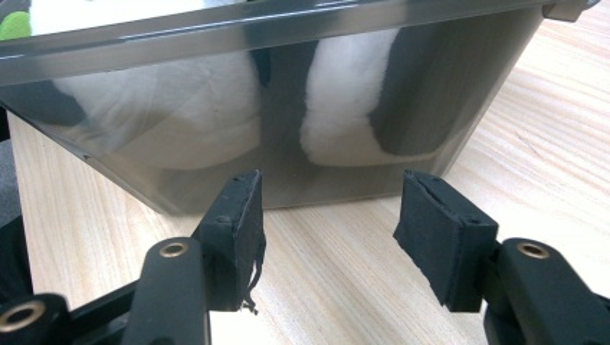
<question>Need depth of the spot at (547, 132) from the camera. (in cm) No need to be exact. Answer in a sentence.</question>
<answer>The z-distance from the camera to the spot at (547, 132) is 20 cm.</answer>
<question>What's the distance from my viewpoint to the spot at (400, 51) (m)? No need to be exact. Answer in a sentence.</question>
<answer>The spot at (400, 51) appears at a camera distance of 0.10 m.</answer>
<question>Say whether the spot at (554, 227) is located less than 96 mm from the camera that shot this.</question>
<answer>No</answer>
